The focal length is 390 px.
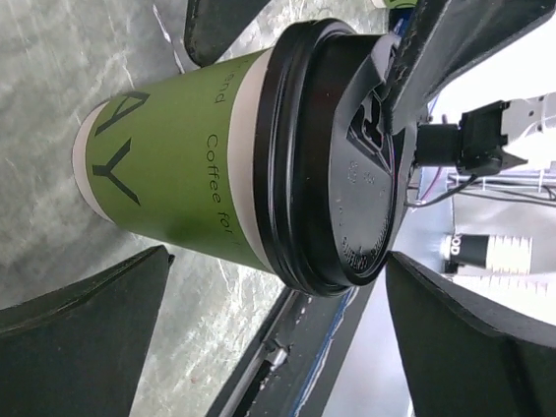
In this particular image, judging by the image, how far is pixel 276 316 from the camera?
0.999 ft

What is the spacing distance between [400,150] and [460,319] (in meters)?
0.068

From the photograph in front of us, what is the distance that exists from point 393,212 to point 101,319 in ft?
0.332

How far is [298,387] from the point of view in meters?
0.333

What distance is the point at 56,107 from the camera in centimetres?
15.6

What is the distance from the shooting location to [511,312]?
87 millimetres

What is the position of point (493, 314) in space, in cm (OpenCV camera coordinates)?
(4.8, 2.4, 8.4)

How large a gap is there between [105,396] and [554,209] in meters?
1.000

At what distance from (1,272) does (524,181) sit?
2.954 ft

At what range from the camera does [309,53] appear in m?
0.093

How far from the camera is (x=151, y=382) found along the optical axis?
8.04 inches

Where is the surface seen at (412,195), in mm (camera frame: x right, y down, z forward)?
(220, -22, 621)

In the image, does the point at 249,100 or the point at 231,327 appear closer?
the point at 249,100

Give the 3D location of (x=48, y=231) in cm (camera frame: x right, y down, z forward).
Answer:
(-9.2, 0.9, 15.6)

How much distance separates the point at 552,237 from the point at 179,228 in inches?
39.21

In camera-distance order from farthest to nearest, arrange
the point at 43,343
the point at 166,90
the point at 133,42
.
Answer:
the point at 133,42 > the point at 166,90 > the point at 43,343

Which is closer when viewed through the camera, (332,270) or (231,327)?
(332,270)

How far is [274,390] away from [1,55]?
27.7cm

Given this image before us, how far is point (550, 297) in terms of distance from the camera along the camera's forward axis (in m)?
0.826

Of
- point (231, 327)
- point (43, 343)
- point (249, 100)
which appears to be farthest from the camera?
point (231, 327)

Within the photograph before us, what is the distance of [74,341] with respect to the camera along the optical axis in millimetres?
88

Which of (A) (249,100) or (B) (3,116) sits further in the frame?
(B) (3,116)

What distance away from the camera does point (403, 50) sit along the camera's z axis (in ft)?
0.330
